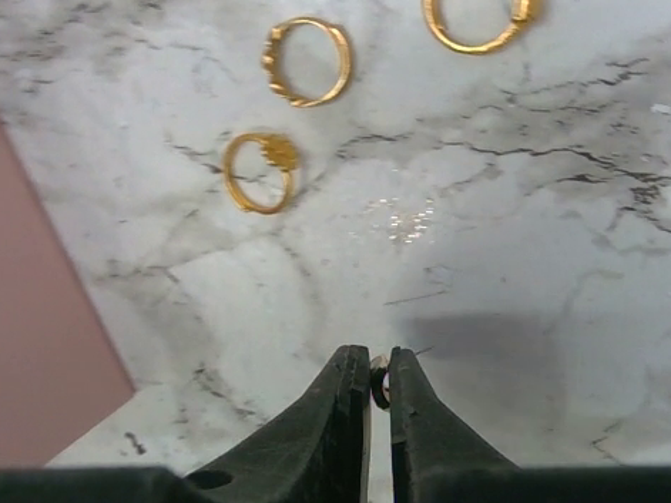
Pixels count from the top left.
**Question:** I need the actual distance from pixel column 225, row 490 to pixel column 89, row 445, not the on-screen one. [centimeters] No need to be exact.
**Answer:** Approximately 18 cm.

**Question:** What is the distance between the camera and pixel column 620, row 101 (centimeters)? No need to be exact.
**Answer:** Depth: 13 cm.

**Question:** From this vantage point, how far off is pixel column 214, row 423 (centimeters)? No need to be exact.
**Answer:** It's 20 cm away.

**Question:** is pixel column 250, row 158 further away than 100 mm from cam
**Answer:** Yep

